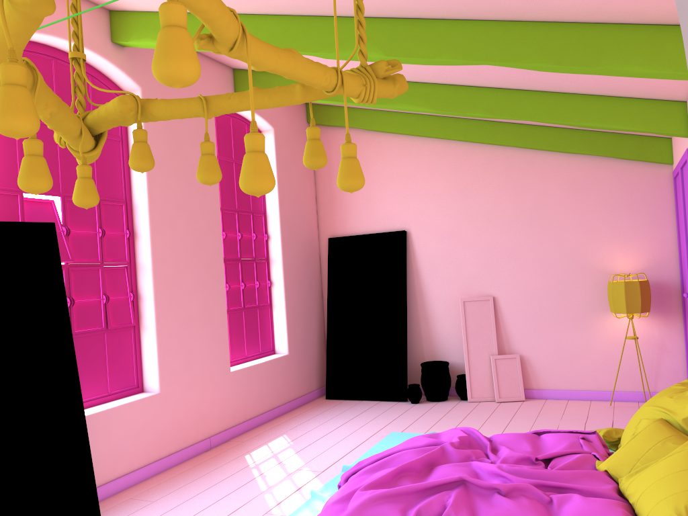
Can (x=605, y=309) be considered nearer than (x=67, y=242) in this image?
No

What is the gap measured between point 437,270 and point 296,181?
2.23 meters

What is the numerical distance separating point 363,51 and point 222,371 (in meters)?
4.65

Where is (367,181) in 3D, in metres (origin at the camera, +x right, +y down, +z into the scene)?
(0.32, -1.15, 8.21)

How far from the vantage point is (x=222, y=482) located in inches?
198

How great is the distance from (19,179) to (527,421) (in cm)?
566

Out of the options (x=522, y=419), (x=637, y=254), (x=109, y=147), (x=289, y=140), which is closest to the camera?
(x=109, y=147)

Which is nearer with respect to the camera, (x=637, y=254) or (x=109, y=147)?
(x=109, y=147)

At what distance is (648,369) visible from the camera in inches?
267

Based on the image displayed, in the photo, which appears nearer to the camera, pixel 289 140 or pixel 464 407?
pixel 464 407

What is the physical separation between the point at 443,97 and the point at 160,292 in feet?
10.8

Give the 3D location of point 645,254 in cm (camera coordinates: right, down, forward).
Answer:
(342, -11, 677)

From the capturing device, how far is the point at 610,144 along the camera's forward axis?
678cm

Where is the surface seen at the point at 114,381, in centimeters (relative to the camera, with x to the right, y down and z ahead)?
(-204, 103, 529)

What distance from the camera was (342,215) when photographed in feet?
27.5

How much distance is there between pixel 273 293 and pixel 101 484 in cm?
334

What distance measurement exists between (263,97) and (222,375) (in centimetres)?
445

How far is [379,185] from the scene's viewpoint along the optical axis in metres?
8.13

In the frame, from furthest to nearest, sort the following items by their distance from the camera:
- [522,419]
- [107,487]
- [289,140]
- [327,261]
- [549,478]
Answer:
[327,261] → [289,140] → [522,419] → [107,487] → [549,478]

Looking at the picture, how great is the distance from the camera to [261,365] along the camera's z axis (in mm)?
7002

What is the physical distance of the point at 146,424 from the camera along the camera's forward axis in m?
5.30

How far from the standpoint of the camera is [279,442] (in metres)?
6.12

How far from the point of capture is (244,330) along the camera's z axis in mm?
7118
